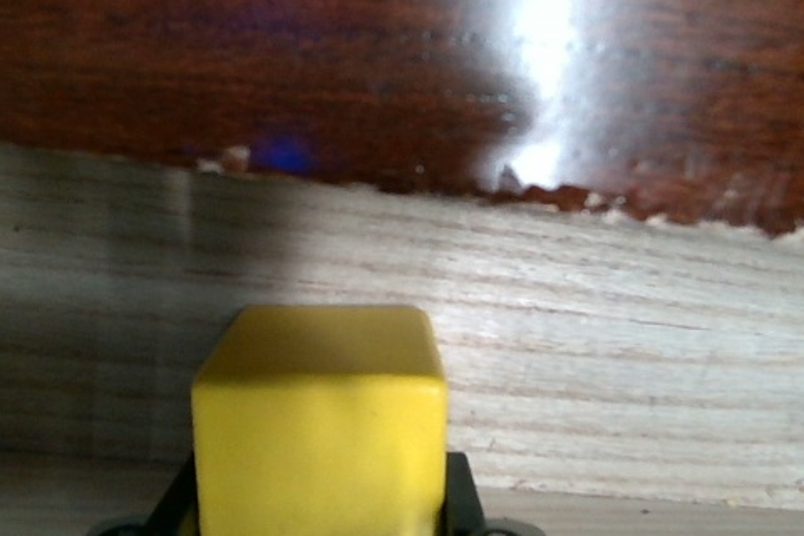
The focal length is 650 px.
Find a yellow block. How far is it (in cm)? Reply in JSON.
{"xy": [317, 399], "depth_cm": 12.5}
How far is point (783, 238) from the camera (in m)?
0.083
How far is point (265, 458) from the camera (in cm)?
12.7
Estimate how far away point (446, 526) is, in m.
0.131
